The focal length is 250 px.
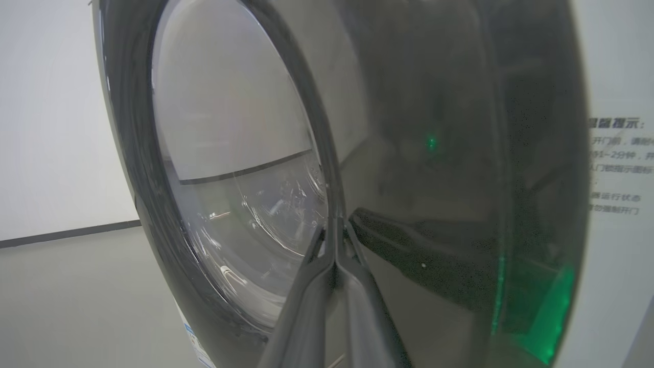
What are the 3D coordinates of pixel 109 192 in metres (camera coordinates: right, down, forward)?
(-1.178, 0.060, 1.331)

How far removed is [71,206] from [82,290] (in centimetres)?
78.7

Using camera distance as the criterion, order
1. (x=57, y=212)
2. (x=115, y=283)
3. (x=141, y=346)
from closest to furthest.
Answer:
(x=141, y=346)
(x=115, y=283)
(x=57, y=212)

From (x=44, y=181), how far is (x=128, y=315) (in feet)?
3.849

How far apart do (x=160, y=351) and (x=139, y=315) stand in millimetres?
182

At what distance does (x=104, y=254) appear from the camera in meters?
1.067

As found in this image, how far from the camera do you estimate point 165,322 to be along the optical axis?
64.1 cm

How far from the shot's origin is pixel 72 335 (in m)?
0.630

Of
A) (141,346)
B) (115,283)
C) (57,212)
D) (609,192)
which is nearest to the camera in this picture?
(609,192)

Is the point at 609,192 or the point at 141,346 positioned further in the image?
the point at 141,346

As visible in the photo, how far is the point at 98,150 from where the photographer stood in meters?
1.273

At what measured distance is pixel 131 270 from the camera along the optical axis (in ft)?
2.999

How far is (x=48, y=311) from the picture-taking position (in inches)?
28.94

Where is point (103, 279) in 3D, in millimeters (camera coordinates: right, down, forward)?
(-803, 353, 877)

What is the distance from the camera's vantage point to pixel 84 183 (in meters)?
1.306

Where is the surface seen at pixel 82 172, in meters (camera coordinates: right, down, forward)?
(-1.300, -0.050, 1.293)

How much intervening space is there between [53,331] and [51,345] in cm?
6.7

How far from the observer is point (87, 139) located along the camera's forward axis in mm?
1251

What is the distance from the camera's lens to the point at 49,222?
4.323ft

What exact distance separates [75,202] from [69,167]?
19.0 centimetres

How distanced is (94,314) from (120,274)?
8.51 inches

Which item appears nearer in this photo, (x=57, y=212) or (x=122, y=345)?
(x=122, y=345)
